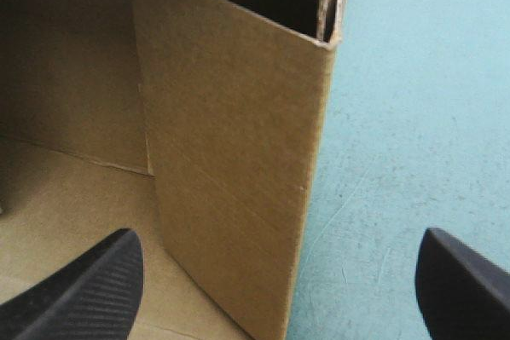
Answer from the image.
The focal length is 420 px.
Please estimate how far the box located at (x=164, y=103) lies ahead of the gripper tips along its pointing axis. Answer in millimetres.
80
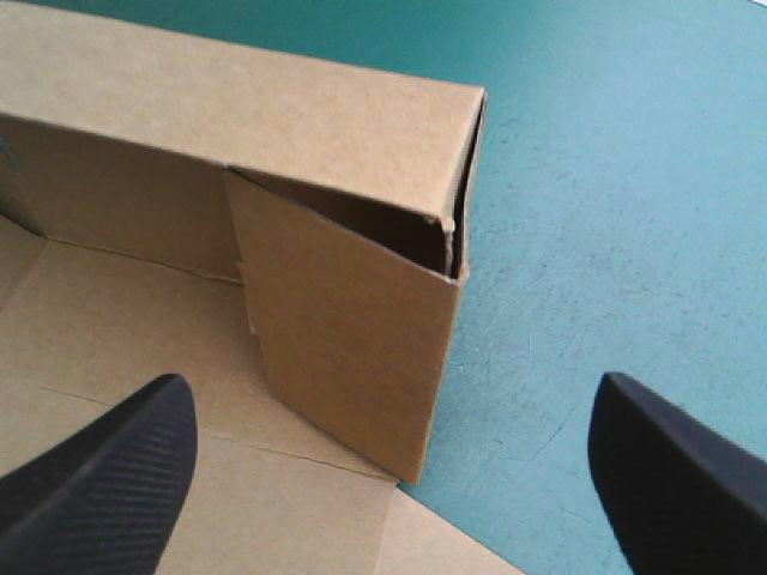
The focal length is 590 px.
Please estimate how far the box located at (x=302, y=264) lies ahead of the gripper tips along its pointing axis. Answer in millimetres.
107
